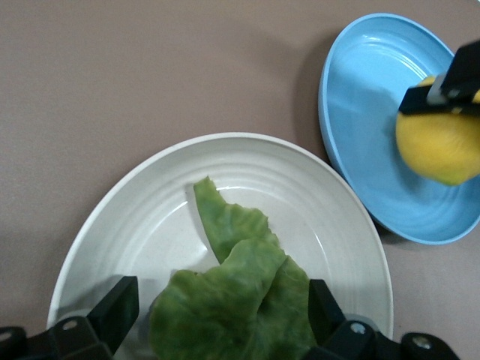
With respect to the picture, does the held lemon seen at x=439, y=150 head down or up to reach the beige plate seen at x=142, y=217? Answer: Down
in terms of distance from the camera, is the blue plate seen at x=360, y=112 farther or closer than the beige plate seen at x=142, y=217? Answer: Farther
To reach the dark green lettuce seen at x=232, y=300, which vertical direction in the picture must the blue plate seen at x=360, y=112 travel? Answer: Down
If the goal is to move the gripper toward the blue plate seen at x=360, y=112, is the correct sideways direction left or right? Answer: Right
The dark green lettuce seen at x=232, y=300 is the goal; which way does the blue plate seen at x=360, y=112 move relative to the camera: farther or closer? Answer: Closer
